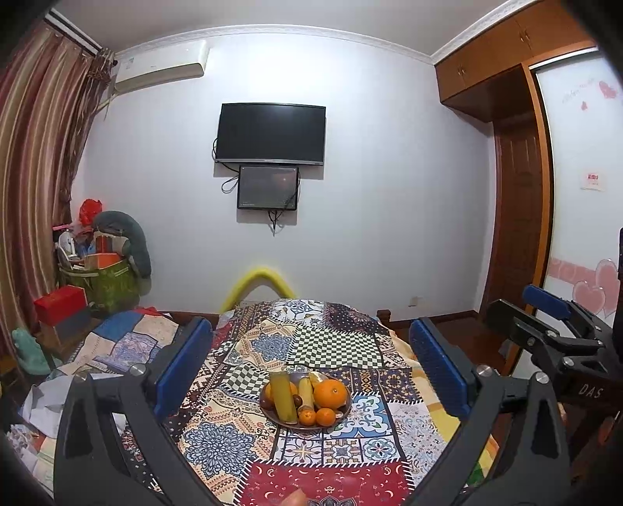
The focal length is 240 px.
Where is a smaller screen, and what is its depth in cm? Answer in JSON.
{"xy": [268, 188], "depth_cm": 147.7}
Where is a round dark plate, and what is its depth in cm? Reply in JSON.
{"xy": [344, 407], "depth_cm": 40.7}
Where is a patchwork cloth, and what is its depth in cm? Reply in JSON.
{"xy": [331, 346], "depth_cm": 67.8}
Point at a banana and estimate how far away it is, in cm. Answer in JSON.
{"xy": [307, 391], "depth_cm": 43.4}
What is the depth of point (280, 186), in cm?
148.7
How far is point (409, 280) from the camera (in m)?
1.84
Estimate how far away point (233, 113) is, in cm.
135.0
